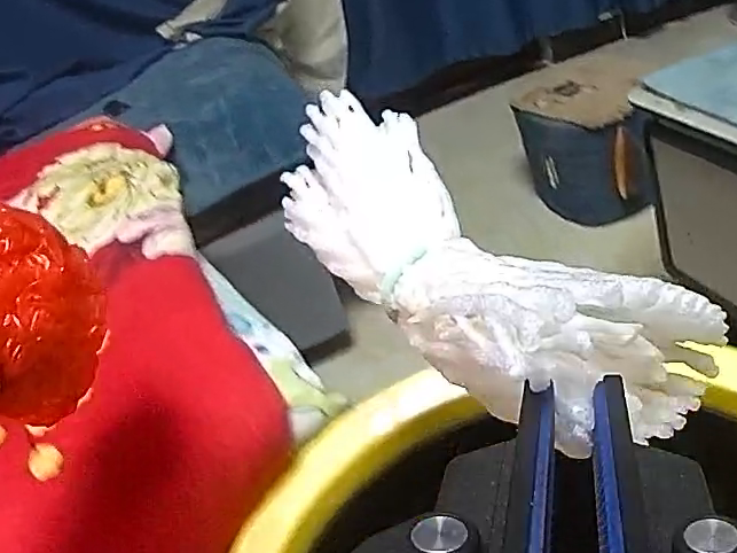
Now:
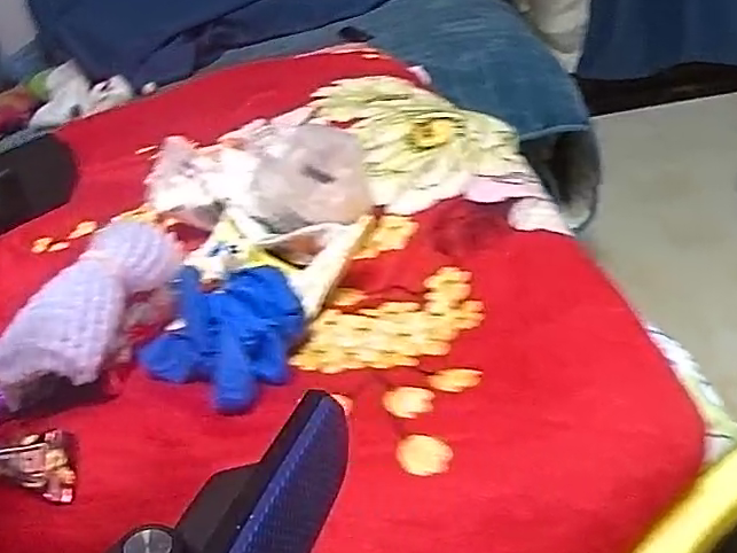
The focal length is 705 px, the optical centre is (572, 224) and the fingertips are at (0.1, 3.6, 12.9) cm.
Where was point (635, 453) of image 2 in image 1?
[211, 435]
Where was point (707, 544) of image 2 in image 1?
[316, 517]
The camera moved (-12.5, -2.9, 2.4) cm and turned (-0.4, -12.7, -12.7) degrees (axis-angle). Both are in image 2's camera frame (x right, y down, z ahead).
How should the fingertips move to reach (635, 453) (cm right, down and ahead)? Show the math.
Same point in image 1: (211, 435)
Lens distortion: too large to triangulate
Depth ≈ 24.4 cm
Right of the camera ≈ 2.3 cm
Down from the camera ≈ 8.3 cm
Offset = (right, down, depth) − fingertips = (2.3, 8.3, 24.4) − (0.1, 3.6, 12.9) = (2.2, 4.7, 11.5) cm
Would the fingertips close on that exact spot? no
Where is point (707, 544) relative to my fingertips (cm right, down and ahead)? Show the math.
Same point in image 1: (316, 517)
Lens distortion: too large to triangulate
Depth ≈ 26.5 cm
Right of the camera ≈ 5.6 cm
Down from the camera ≈ 13.2 cm
Offset = (right, down, depth) − fingertips = (5.6, 13.2, 26.5) − (0.1, 3.6, 12.9) = (5.5, 9.6, 13.6) cm
Would the fingertips close on that exact spot? no
